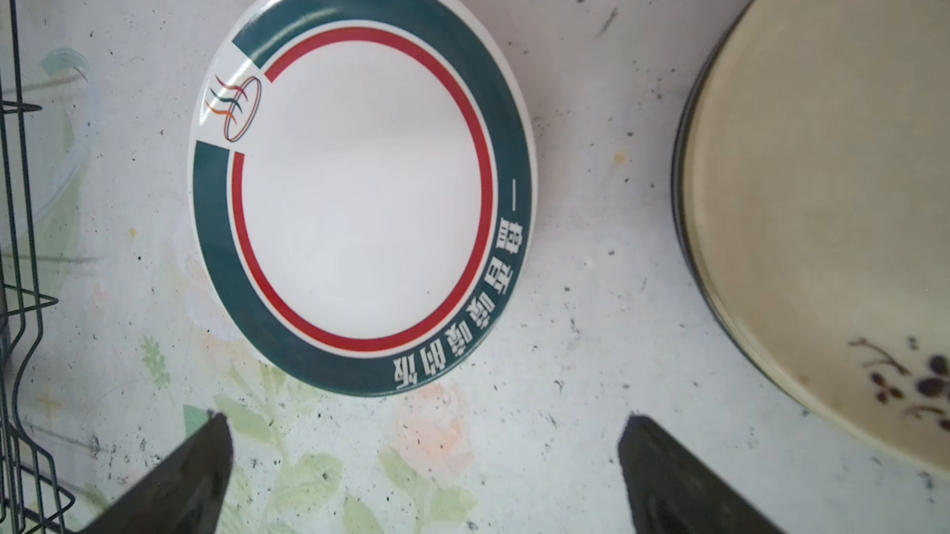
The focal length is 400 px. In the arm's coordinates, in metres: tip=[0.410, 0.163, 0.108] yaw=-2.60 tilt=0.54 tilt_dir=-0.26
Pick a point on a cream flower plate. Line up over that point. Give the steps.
Cream flower plate: at (831, 204)
Spot straight below the gripper: (489, 332)
Offset right in the picture ≈ 0.101 m
Offset up in the picture ≈ 0.050 m
Picture right, in the arm's axes = (cos(yaw), sin(yaw)) = (cos(-2.60), sin(-2.60)) = (-0.857, -0.516)
Picture up, in the arm's axes = (-sin(yaw), cos(yaw)) = (0.516, -0.857)
Move = offset right × picture right + offset up × picture up = 0.101 × (-0.857, -0.516) + 0.050 × (0.516, -0.857) = (-0.061, -0.095) m
Goal = tip + move = (0.410, 0.163) + (-0.061, -0.095) = (0.349, 0.068) m
Distance to move = √((-0.061)² + (-0.095)²) = 0.113 m
Lined up before the move (within 0.02 m)? 0.113 ≥ 0.02, so no
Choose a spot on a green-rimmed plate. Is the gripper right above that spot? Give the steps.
Green-rimmed plate: at (362, 192)
Spot straight below the gripper: (489, 332)
Offset right in the picture ≈ -0.062 m
Offset up in the picture ≈ 0.050 m
Picture right, in the arm's axes = (cos(yaw), sin(yaw)) = (cos(-2.60), sin(-2.60)) = (-0.857, -0.516)
Picture up, in the arm's axes = (-sin(yaw), cos(yaw)) = (0.516, -0.857)
Move = offset right × picture right + offset up × picture up = -0.062 × (-0.857, -0.516) + 0.050 × (0.516, -0.857) = (0.079, -0.011) m
Goal = tip + move = (0.410, 0.163) + (0.079, -0.011) = (0.489, 0.152) m
Distance to move = √(0.079² + (-0.011)²) = 0.080 m
Lined up (within 0.02 m)? 0.080 ≥ 0.02, so no
